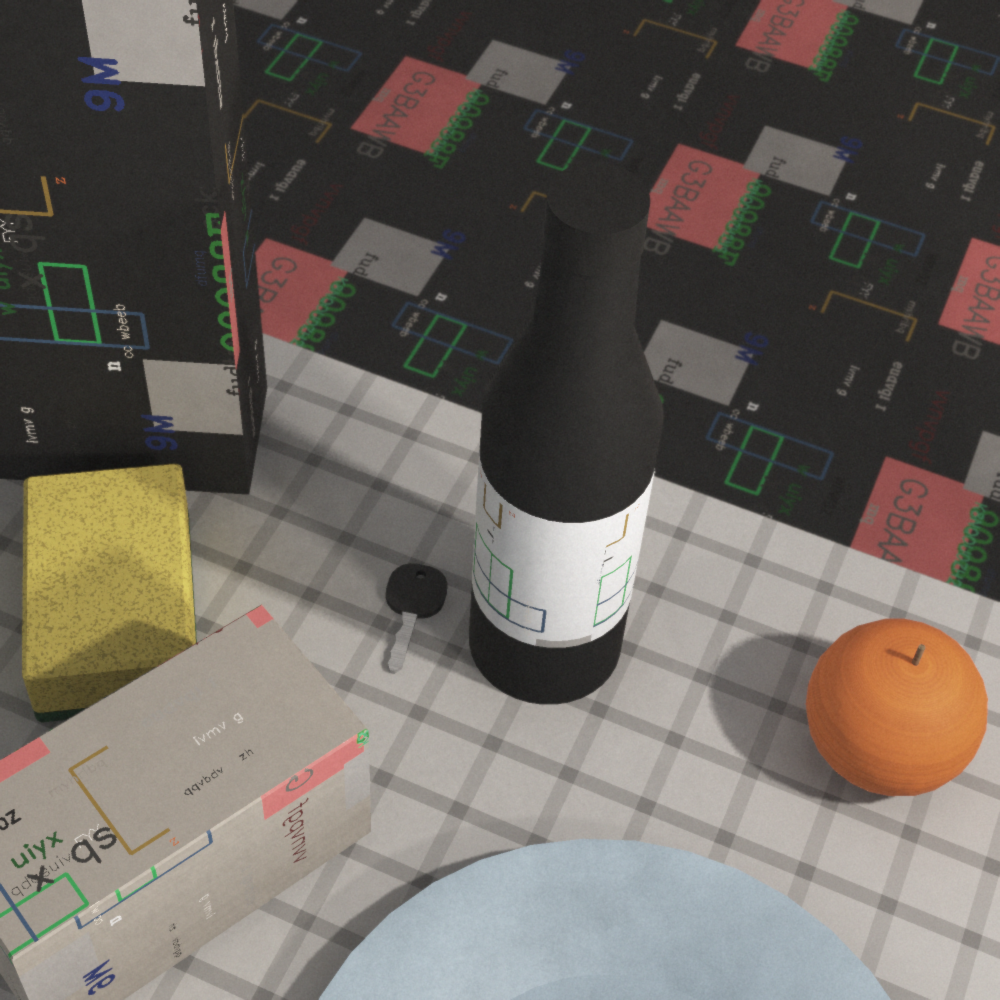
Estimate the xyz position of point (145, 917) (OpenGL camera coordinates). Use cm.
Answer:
(-11.3, -13.3, -55.8)

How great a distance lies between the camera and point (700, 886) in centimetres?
61.0

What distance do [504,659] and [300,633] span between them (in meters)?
0.085

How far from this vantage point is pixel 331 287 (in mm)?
1639

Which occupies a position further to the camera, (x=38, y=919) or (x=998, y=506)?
(x=998, y=506)

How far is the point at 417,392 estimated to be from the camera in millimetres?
761

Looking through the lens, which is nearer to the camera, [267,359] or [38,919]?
[38,919]

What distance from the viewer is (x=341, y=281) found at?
5.395 feet

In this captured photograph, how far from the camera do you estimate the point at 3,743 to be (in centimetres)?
64.6

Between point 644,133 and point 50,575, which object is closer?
point 50,575

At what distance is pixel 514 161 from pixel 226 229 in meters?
1.173

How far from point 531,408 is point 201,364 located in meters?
0.166

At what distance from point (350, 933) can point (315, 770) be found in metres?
0.074

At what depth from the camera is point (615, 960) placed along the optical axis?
1.967 ft

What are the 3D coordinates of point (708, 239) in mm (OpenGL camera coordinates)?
(203, 254, -1703)

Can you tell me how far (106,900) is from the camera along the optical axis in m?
0.533

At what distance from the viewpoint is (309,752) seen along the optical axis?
56.7 cm
